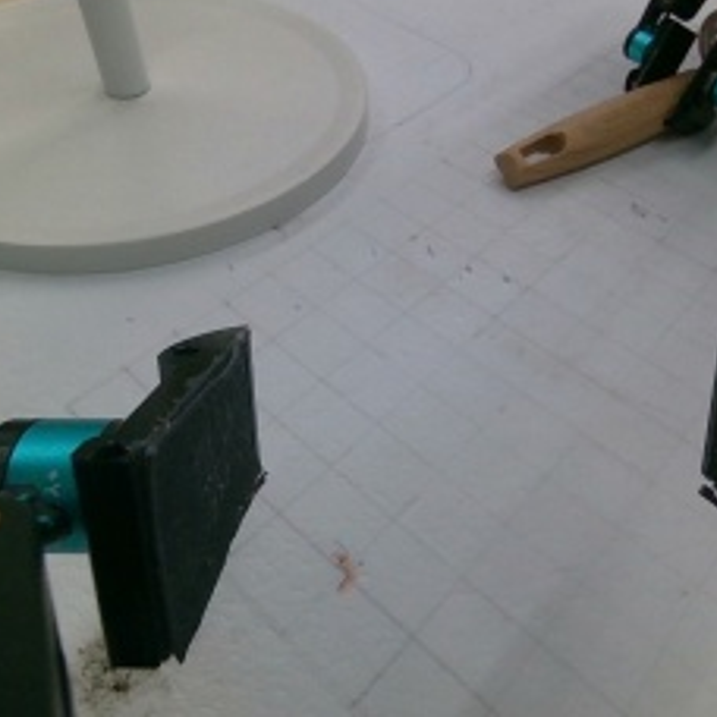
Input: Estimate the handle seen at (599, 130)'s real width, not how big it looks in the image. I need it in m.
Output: 0.021 m
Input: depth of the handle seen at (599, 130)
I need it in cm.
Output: 28.9 cm
